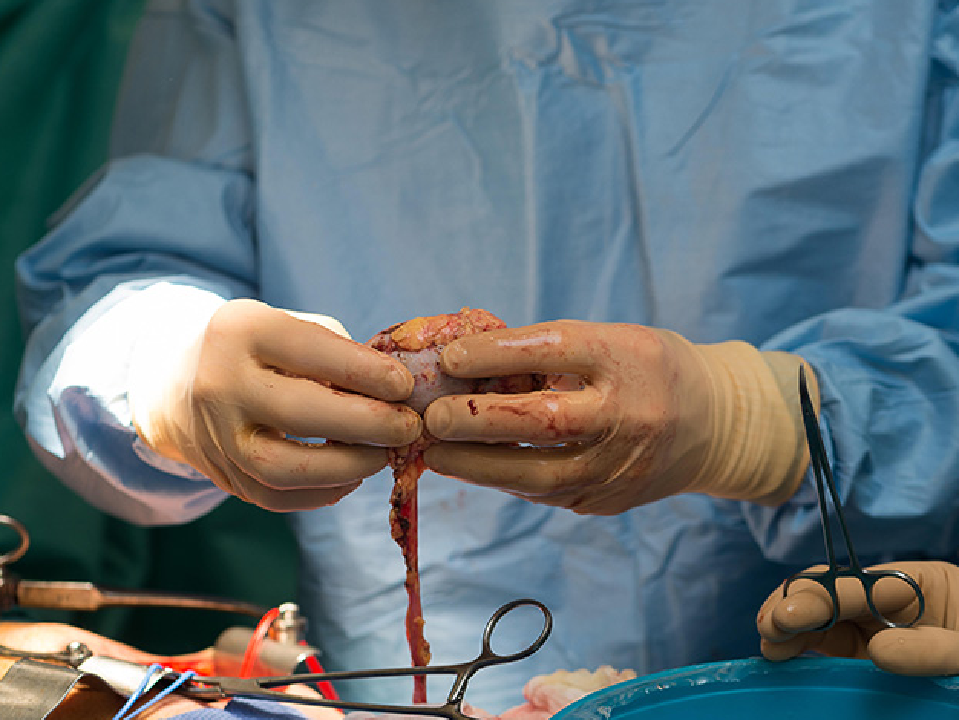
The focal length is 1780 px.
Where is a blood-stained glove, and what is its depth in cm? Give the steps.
Position in the image: (621, 418)
Endpoints: (428, 409), (801, 425)
Size in the image = √((801 − 428)² + (425 − 409)²) = 373 px
Real size ≈ 19.0 cm
Distance = focal length × real size ÷ size in the image = 1780 × 19.0 ÷ 373 = 90.7 cm
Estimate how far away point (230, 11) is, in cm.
118.7
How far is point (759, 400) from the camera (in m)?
0.973
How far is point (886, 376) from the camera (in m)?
1.014
